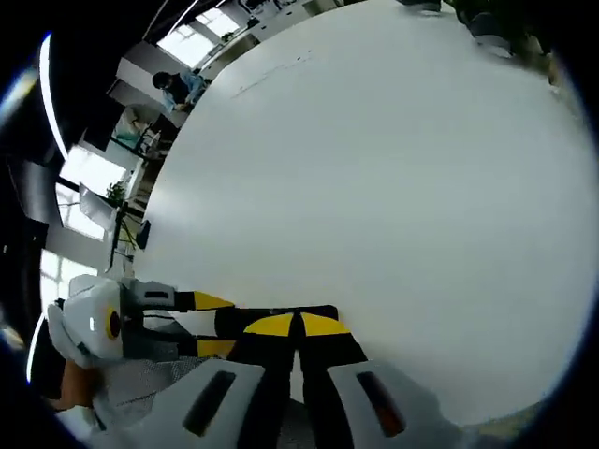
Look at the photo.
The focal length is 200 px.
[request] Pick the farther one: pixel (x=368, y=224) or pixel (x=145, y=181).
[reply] Pixel (x=145, y=181)
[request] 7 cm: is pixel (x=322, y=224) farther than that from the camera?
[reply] Yes
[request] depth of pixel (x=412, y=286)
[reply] 12.3 cm
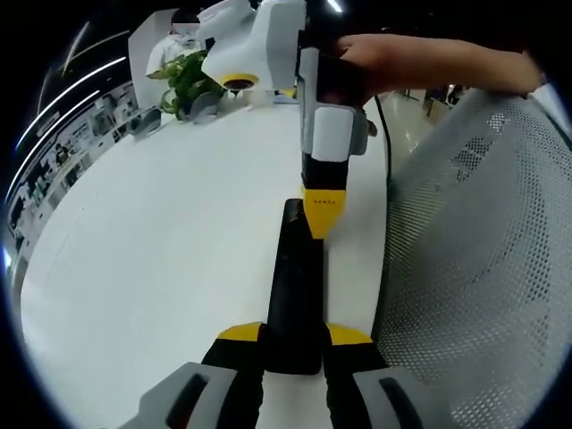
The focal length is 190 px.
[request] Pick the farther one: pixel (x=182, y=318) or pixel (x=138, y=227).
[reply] Pixel (x=138, y=227)
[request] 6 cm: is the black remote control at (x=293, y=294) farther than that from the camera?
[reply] Yes
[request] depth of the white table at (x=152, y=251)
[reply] 16.4 cm
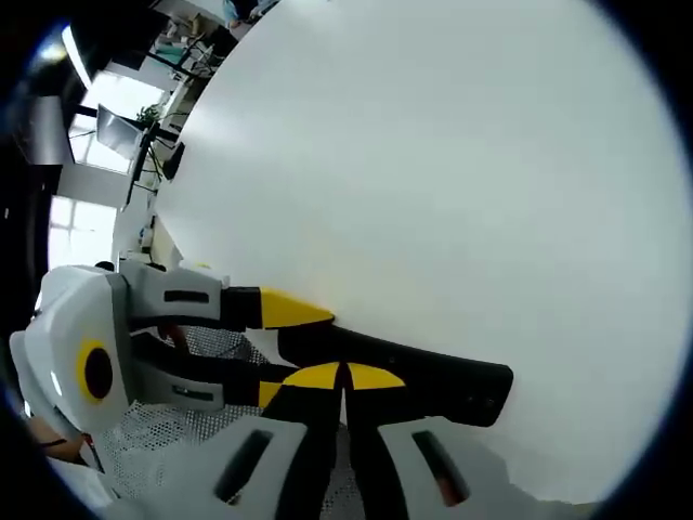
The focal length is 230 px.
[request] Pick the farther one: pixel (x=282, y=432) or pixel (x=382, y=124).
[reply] Pixel (x=382, y=124)
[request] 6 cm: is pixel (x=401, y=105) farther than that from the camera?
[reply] Yes
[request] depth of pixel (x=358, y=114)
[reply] 16.0 cm
